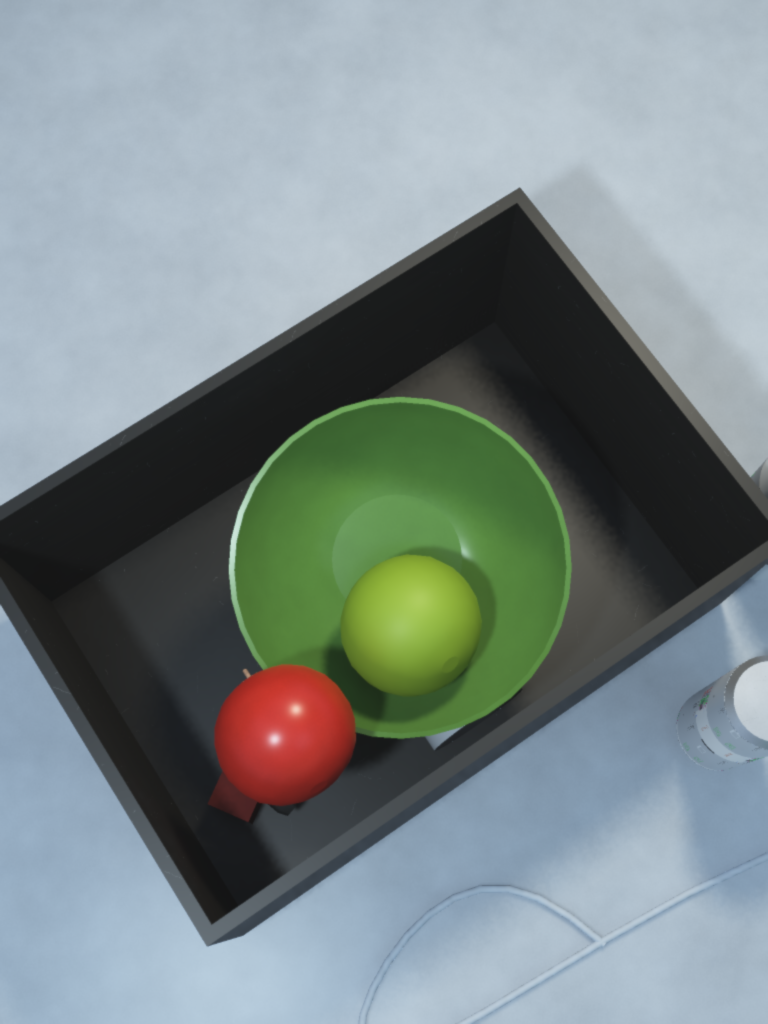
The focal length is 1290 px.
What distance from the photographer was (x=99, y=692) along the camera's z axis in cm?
81.0

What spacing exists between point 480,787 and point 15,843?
300 mm

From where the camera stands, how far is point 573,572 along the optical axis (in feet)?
2.868

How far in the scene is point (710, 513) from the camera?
2.549ft

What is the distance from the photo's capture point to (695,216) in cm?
95.3

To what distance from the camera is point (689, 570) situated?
2.838 ft

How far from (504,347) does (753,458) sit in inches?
7.48

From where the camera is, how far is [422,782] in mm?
671

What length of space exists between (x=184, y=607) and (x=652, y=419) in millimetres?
331

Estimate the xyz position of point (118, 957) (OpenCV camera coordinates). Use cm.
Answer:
(-16.6, 27.8, 80.8)

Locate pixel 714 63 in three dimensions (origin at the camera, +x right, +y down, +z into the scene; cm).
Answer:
(25.3, -34.3, 99.0)

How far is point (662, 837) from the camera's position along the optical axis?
82.8cm

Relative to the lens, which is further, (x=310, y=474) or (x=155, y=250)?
(x=155, y=250)

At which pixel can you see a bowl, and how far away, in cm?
(385, 509), 78.7 cm

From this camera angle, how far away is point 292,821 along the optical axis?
0.828m

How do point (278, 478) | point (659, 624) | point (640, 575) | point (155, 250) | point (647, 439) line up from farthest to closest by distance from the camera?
point (155, 250)
point (640, 575)
point (647, 439)
point (278, 478)
point (659, 624)

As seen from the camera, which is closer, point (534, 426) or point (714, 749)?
point (714, 749)

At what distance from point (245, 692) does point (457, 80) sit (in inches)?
21.20
